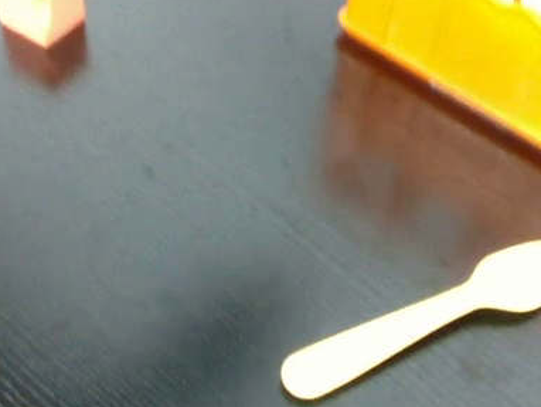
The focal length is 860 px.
Prompt: I need to know if the surface at (169, 84) is closer than 100 centimeters to the camera.
Response: Yes

Prompt: So how far away from us is the surface at (419, 355) in this picture, in centimetres? Just the number.
Response: 40.9

Prompt: Estimate the camera's range to the surface at (523, 148). Report lengths in centimetres. Just the number.
Response: 51.4

